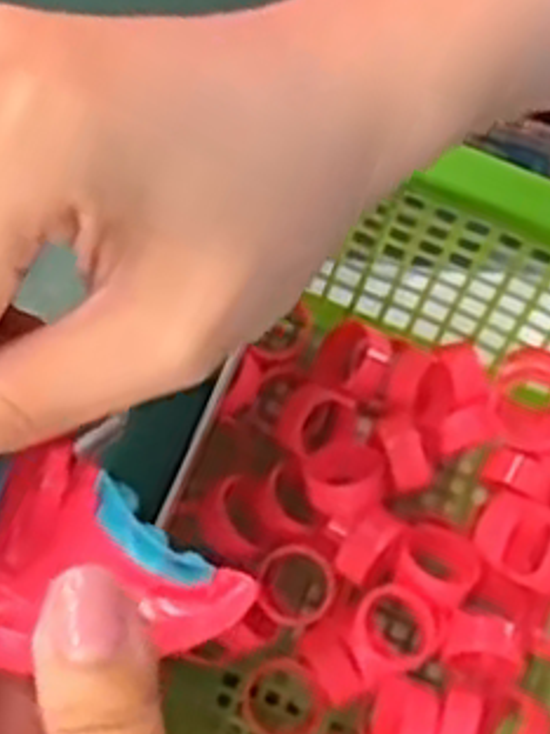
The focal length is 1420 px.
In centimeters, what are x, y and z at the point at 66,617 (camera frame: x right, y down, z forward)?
(-3.5, 4.2, 24.0)

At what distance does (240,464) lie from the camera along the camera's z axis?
1.589 feet

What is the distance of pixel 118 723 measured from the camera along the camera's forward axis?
0.236 metres

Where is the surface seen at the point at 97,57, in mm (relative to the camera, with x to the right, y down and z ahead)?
(-29, -50, 228)

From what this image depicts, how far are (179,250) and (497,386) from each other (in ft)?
0.827

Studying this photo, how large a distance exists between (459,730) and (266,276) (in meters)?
0.248

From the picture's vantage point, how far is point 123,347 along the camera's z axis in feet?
0.801

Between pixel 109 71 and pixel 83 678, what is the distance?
10.0 centimetres

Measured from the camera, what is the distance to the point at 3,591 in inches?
10.75

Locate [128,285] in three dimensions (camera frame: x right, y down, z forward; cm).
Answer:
(-2.5, -1.4, 24.3)

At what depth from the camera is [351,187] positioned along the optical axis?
257 mm

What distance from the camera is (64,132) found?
22.4cm

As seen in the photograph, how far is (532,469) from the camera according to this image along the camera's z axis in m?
0.472

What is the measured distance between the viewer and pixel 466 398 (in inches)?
18.89

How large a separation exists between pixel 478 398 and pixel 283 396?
0.065 m

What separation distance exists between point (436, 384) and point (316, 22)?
242mm

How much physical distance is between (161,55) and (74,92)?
0.019 meters

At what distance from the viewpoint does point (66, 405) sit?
24.6 cm
